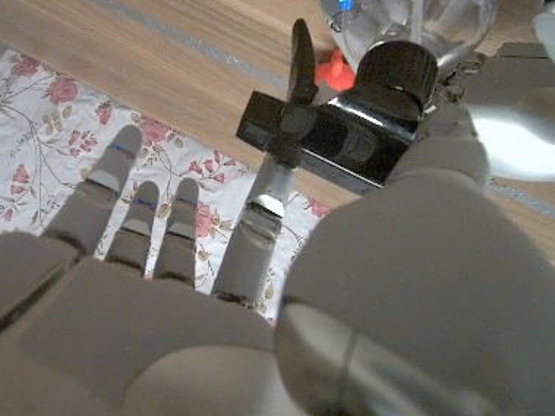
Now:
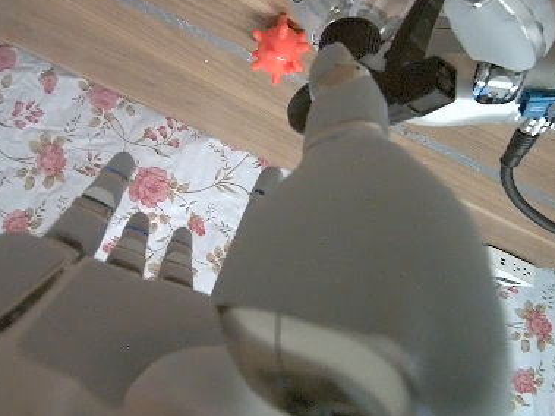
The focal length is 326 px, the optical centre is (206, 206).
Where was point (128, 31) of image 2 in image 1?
[176, 66]
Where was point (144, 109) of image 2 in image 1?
[192, 142]
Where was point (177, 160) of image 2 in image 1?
[222, 195]
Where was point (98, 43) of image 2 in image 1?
[149, 77]
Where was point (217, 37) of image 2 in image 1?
[265, 72]
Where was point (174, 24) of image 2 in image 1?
[221, 59]
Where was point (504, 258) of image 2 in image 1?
out of view
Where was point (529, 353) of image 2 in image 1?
out of view
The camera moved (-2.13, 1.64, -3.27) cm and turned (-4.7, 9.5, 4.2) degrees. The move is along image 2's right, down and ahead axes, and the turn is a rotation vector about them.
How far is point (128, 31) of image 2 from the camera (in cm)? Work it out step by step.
In image 1: (176, 66)
Lens distortion: small, but non-square pixels can throw off triangulation
Estimated depth: about 48.1 cm
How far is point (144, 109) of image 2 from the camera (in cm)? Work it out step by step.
In image 1: (192, 142)
Lens distortion: small, but non-square pixels can throw off triangulation
Estimated depth: about 68.2 cm
